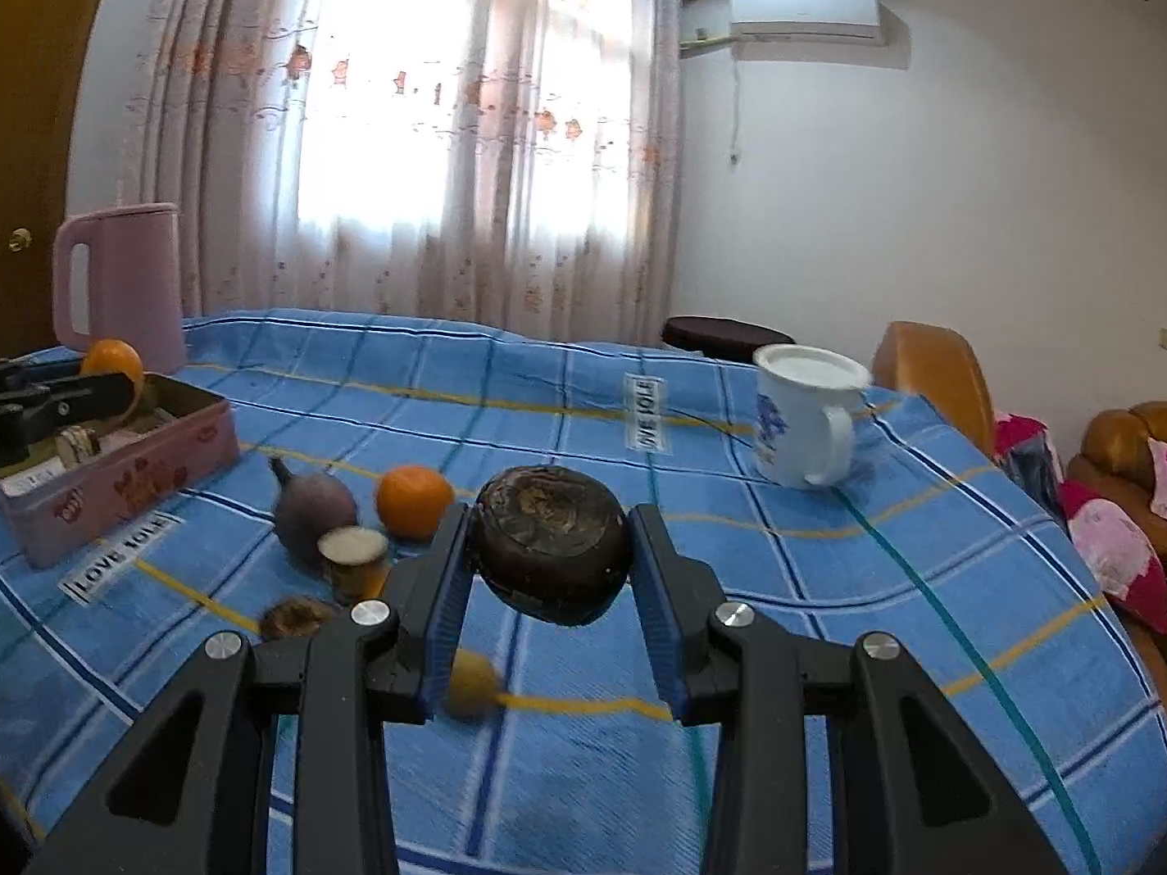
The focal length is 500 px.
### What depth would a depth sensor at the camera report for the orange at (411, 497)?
10.6 inches

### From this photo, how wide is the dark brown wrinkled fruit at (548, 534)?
1.4 inches

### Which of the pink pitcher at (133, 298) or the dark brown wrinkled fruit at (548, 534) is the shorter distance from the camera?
the dark brown wrinkled fruit

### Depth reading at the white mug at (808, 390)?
13.2 inches

